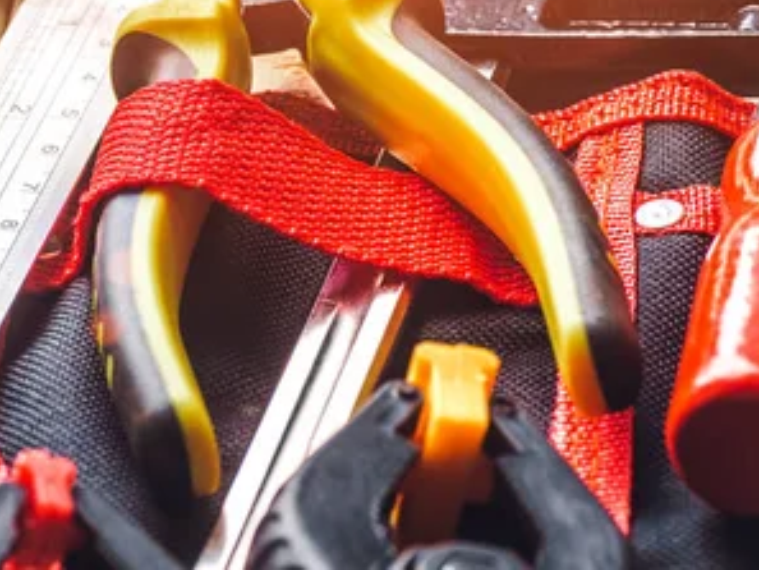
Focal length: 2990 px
i need the depth for the orange plastic clip located at (448, 438)
Spell it out.
sixty centimetres
depth from camera for the cutting pliers located at (366, 88)
Spell it out.
sixty-nine centimetres
How far into the scene is the spot at pixel (187, 21), counting from the camera? Spell it out.
seventy centimetres
How far apart, point to point, are the orange plastic clip located at (448, 438) and the cutting pliers located at (366, 88)? Spell it out.
eleven centimetres
From where this photo was taken, how far away is the spot at pixel (433, 236)? Spell it out.
sixty-seven centimetres
Estimate the camera's range to the spot at pixel (382, 251). Spell it out.
sixty-seven centimetres
distance from camera to the spot at pixel (65, 49)? Spell it out.
seventy-four centimetres
